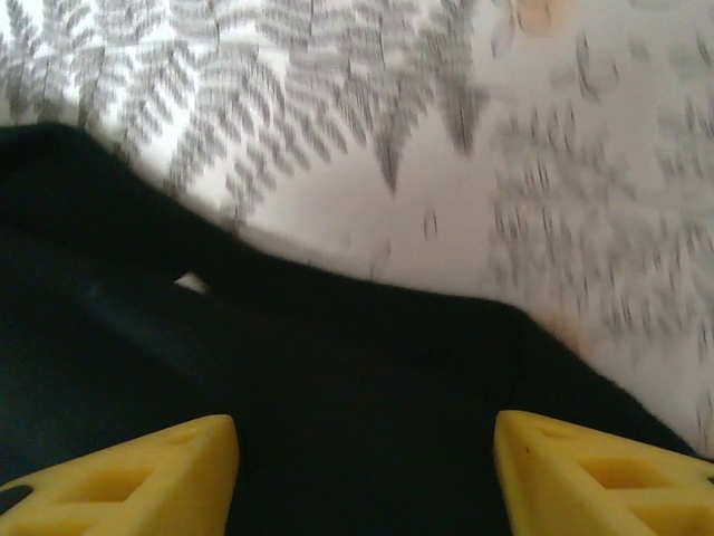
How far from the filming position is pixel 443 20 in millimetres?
100

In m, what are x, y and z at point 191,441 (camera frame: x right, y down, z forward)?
(-0.030, 0.031, 0.077)

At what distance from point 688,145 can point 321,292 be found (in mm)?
87

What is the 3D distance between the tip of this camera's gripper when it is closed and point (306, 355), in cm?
2.2

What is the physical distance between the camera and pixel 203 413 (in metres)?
0.101

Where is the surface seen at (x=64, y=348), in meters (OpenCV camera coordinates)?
(-0.073, 0.020, 0.106)

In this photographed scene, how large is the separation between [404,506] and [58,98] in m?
0.144

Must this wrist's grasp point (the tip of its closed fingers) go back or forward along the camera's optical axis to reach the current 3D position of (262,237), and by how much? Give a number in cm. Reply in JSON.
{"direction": "forward", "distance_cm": 2.1}

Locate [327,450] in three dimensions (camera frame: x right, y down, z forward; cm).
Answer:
(-0.7, 4.0, 9.6)

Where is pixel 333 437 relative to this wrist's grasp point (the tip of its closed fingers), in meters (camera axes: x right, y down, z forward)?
(-0.007, 0.002, 0.003)

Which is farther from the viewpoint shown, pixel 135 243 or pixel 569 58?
pixel 135 243

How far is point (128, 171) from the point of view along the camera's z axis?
12.1 cm

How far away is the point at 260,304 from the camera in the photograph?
11.2 cm

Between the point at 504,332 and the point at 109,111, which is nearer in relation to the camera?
the point at 504,332

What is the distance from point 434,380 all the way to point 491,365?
0.013 m

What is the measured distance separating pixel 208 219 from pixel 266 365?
0.145 feet

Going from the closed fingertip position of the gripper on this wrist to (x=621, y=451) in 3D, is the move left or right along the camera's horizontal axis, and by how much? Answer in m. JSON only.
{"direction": "right", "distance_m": 0.042}

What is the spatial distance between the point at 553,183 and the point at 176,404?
0.331 feet

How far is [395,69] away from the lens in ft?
0.340

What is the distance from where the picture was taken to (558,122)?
0.097 m

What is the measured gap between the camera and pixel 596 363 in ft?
0.324

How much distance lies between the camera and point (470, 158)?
0.333 ft

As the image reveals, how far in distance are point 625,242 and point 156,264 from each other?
115 mm

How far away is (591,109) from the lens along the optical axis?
0.311 feet
